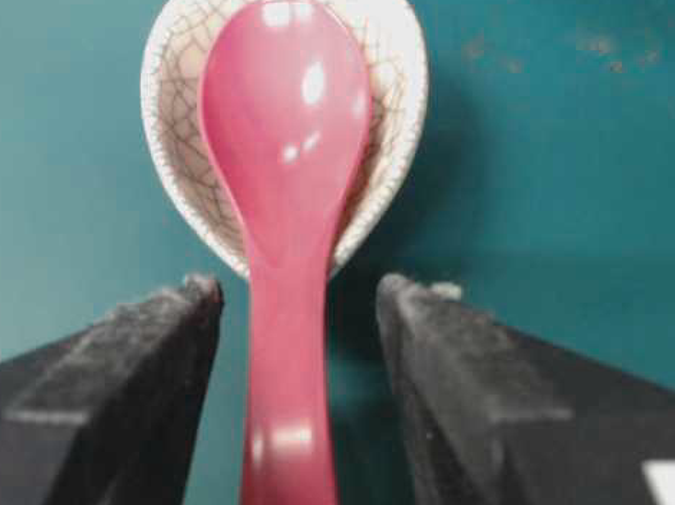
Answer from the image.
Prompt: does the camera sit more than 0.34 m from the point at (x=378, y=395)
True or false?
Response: False.

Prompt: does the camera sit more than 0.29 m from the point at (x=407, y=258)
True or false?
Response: False.

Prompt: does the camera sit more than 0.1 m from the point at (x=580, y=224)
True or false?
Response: True.

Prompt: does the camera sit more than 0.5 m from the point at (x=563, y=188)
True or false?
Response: False.

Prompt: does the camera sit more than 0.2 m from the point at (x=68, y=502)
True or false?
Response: False.

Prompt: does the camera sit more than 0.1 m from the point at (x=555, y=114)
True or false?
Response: True.

